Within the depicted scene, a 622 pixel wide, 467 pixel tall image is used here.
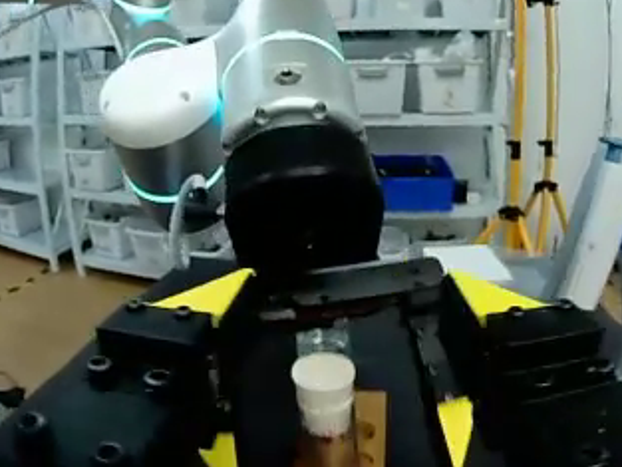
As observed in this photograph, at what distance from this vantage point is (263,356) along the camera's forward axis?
499 mm

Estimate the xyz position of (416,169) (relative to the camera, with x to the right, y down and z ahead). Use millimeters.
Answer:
(540, -319, 2093)

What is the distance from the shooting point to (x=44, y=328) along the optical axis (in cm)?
174.4

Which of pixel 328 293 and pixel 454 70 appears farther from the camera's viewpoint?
pixel 454 70

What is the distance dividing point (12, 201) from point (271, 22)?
3.064 metres

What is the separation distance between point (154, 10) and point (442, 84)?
135.0 centimetres

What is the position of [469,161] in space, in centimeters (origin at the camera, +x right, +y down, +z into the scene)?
(89.8, -38.2, 223.2)

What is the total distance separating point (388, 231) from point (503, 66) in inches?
41.43

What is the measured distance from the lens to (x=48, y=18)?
1.945 meters

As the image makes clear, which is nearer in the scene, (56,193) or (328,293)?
(328,293)

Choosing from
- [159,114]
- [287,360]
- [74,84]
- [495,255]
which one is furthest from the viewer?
[74,84]

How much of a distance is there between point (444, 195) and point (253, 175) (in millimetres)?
1685

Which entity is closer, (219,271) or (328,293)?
(328,293)

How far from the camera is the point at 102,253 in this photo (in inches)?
92.26

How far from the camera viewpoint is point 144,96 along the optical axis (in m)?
0.274

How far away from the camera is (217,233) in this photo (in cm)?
219.4

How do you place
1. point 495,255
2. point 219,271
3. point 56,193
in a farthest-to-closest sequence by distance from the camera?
point 56,193, point 219,271, point 495,255

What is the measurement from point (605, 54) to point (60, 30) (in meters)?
3.230

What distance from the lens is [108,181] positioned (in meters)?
2.139

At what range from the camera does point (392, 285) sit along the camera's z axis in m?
0.194

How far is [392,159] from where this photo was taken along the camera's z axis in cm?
222.7

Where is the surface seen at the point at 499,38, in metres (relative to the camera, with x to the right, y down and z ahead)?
(0.933, -0.926, 1.749)

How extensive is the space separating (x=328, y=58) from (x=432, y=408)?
0.226m
